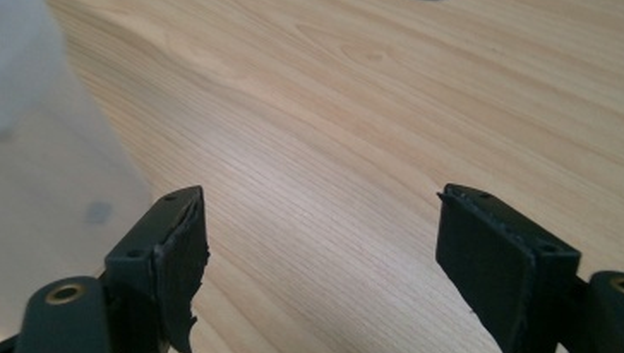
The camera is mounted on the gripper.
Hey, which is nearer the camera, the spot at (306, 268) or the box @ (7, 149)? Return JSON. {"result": "spot at (306, 268)"}
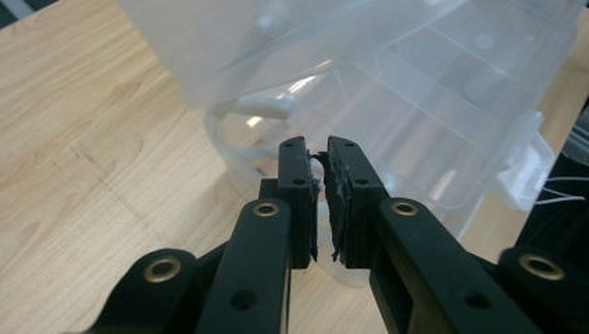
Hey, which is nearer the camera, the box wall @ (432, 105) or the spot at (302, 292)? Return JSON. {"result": "spot at (302, 292)"}
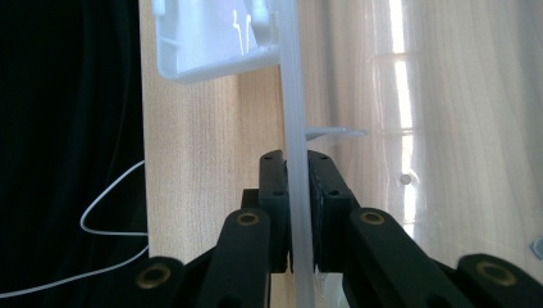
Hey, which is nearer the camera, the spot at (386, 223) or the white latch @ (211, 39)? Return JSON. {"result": "spot at (386, 223)"}
